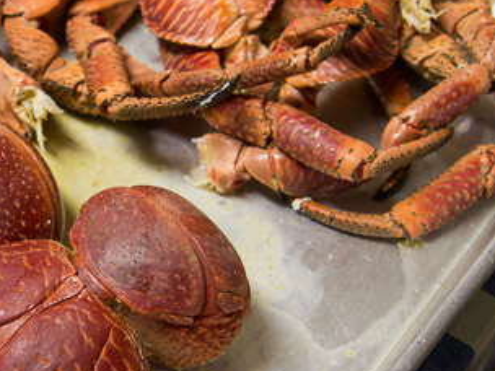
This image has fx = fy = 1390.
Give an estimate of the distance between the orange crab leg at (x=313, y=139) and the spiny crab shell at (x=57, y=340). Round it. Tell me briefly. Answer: Roughly 17 cm.
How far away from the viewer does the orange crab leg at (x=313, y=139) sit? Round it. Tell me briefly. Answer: It's about 65 cm away.
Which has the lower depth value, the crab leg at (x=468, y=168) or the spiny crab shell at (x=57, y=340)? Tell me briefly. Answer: Should be the spiny crab shell.
